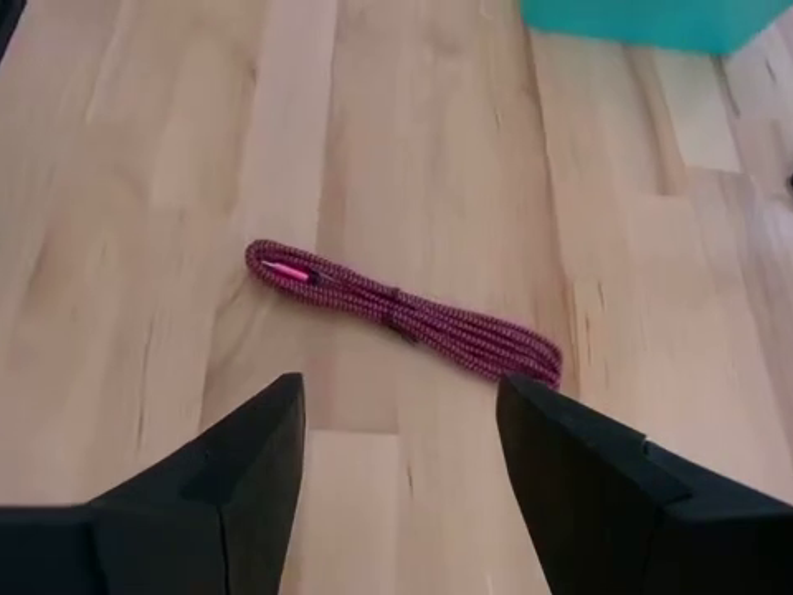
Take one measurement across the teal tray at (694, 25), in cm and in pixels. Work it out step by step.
Real size ≈ 15.6 cm
Opposite edges: (536, 27), (765, 27)
Size in the image = 765 - 536 = 229 px
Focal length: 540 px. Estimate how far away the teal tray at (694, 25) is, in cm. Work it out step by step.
Distance from the camera = focal length * real size / size in the image = 540 * 15.6 / 229 = 36.8 cm
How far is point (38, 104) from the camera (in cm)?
30.4
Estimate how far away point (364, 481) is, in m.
0.24
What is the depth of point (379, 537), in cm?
23.2
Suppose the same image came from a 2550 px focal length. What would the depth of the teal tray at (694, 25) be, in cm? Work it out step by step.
Distance from the camera = focal length * real size / size in the image = 2550 * 15.6 / 229 = 173.7 cm
